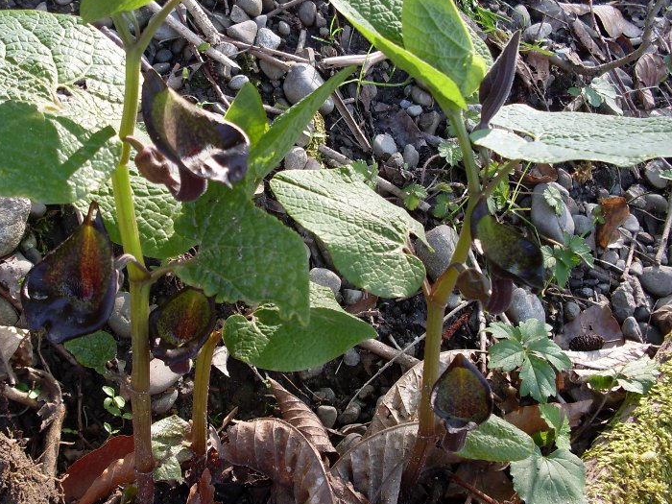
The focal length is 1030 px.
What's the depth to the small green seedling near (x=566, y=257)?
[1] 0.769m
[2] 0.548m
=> 2
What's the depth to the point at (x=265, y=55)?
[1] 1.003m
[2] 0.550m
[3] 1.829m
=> 2
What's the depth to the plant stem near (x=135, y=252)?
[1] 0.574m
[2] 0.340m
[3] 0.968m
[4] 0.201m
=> 2
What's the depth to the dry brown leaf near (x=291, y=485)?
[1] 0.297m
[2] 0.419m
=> 2
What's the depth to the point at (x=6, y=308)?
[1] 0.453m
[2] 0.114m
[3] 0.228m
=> 1
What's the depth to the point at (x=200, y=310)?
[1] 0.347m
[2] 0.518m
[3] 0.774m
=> 1
